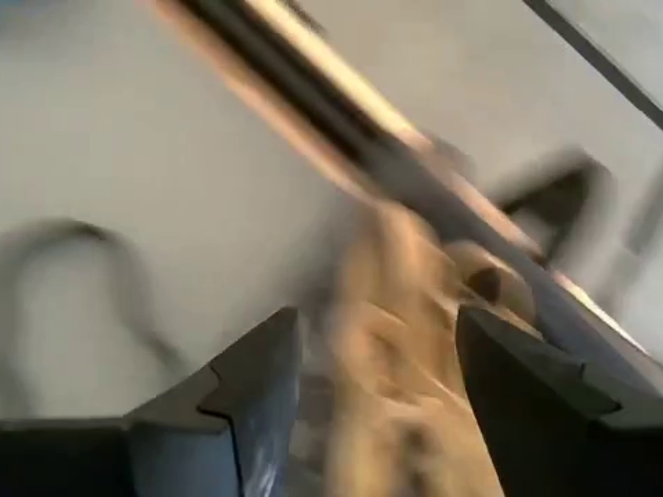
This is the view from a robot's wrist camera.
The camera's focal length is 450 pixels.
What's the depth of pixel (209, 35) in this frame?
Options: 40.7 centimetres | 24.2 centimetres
24.2 centimetres
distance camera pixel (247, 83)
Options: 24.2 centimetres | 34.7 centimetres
24.2 centimetres
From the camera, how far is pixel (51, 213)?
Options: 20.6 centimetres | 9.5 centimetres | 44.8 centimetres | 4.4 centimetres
20.6 centimetres
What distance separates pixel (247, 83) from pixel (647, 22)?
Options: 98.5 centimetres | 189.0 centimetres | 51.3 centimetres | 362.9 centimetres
189.0 centimetres
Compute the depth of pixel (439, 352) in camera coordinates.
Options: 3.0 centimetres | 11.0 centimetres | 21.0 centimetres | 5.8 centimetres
21.0 centimetres
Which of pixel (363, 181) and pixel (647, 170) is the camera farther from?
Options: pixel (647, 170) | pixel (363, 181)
pixel (647, 170)
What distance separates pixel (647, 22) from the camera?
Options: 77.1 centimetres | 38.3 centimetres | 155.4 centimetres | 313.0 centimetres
155.4 centimetres
